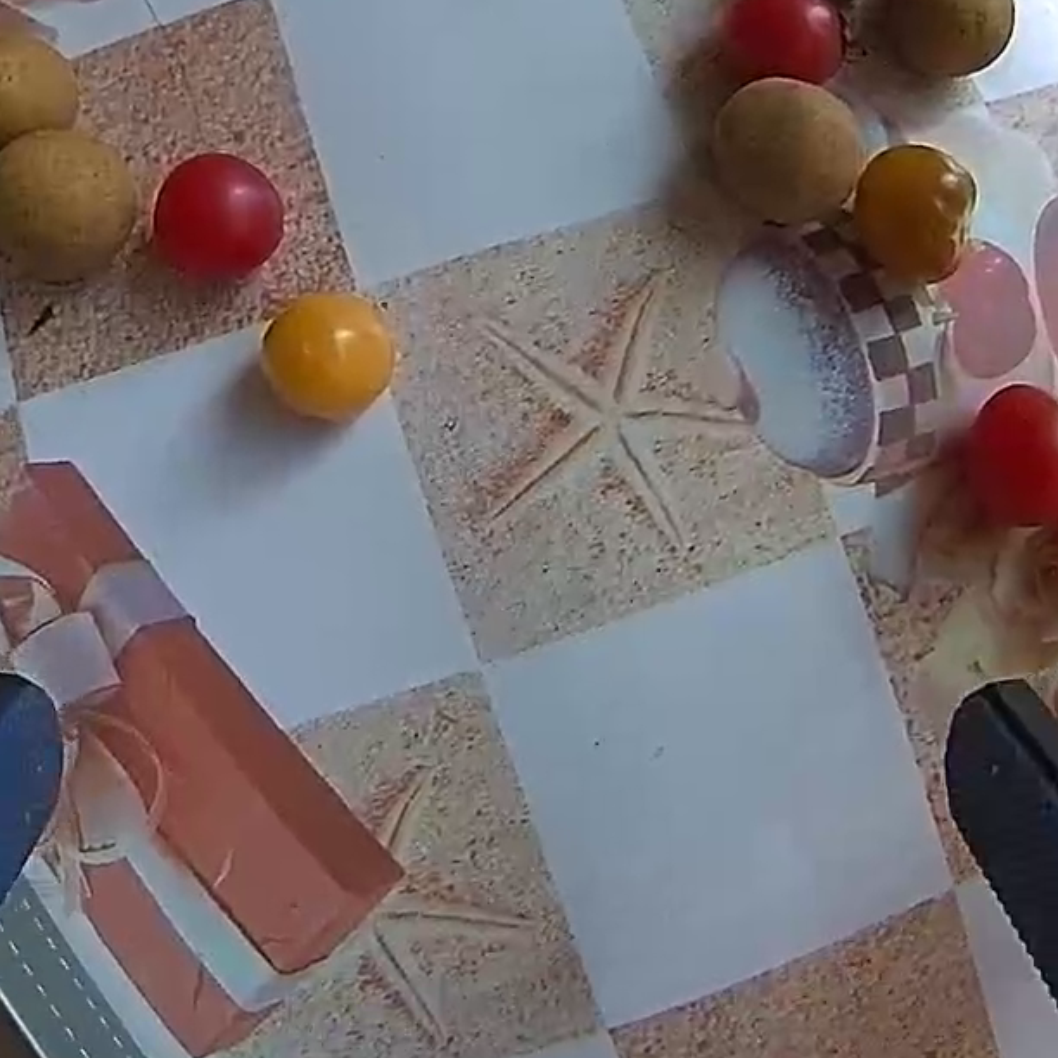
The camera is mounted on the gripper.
Counting pixel columns from the left edge, does the yellow tomato located at column 329, row 346 come before the middle column?
Answer:
Yes
Which direction of camera yaw, left or right, would bring the yellow tomato located at column 329, row 346 closer to the middle of the image?
Answer:
Left
